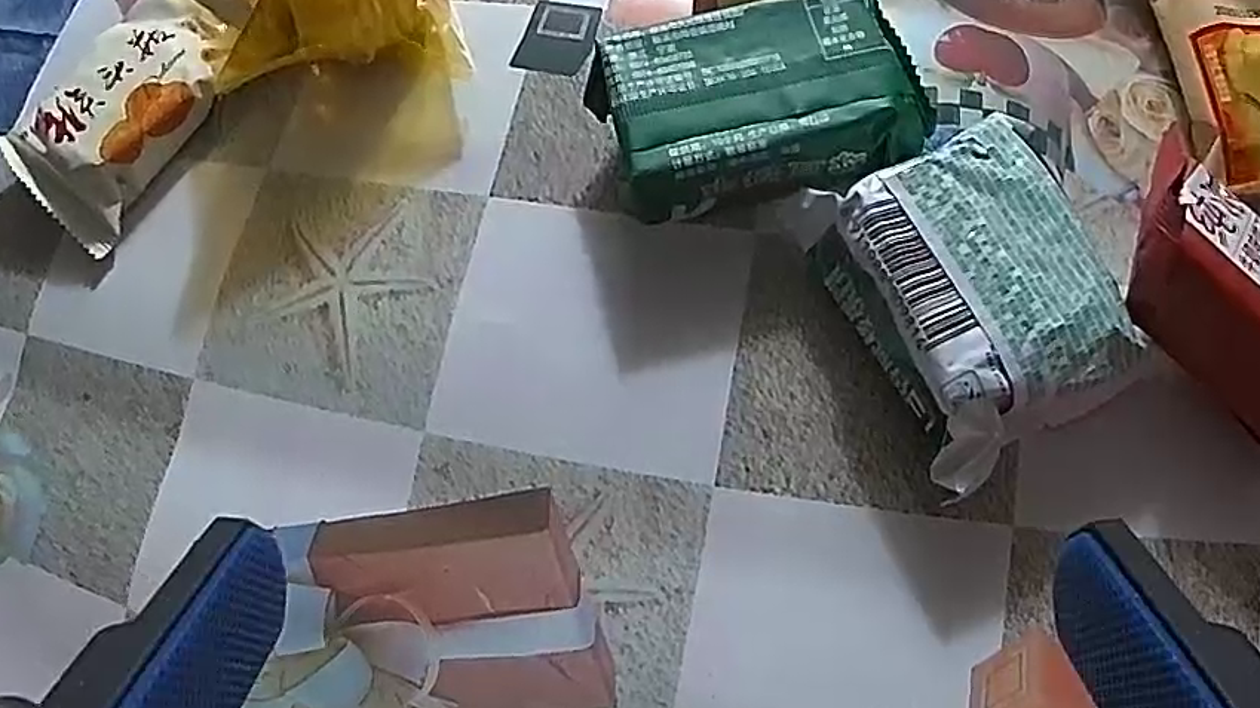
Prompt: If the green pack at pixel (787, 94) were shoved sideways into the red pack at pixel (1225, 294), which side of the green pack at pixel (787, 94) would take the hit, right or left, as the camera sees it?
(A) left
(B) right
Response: (B)

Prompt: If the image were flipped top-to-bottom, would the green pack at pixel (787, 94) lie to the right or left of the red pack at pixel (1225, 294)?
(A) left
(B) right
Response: (A)

